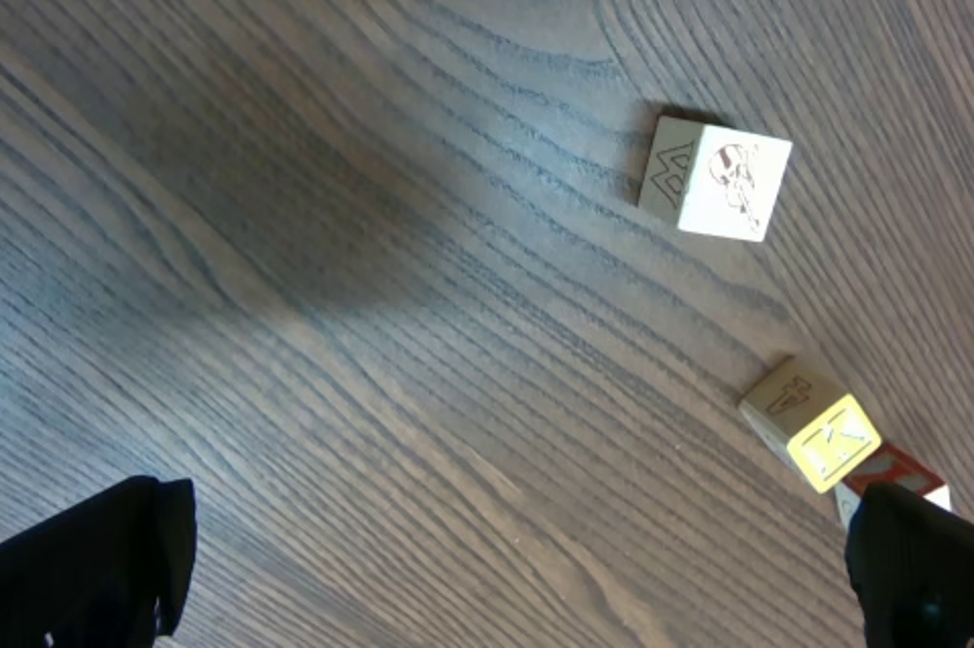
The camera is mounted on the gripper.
**Question:** Would a move to the left bring the gripper in line with the cream cube near (x=712, y=179)? Write 1 for yes and 0 for no.
**Answer:** 0

**Question:** How much more forward travel do the fingers need to be level with the cream cube near (x=712, y=179)?
**Answer:** 4.5 in

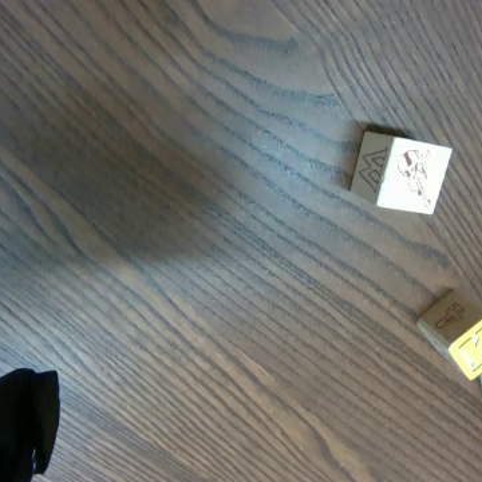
**Question:** Would a move to the left bring the gripper in line with the cream cube near (x=399, y=172)? Write 1 for yes and 0 for no.
**Answer:** 0

**Question:** How much more forward travel do the fingers need to be level with the cream cube near (x=399, y=172)?
**Answer:** 4.5 in

